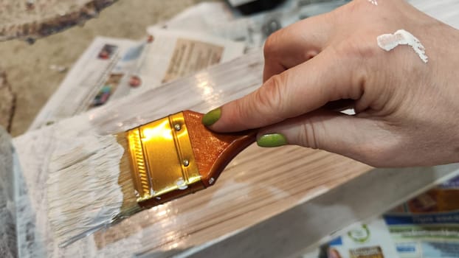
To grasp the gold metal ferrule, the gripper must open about 5 cm.
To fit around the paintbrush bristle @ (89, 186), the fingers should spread 6 cm.
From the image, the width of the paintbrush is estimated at 5 cm.
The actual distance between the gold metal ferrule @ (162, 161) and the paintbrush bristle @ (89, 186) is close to 4 cm.
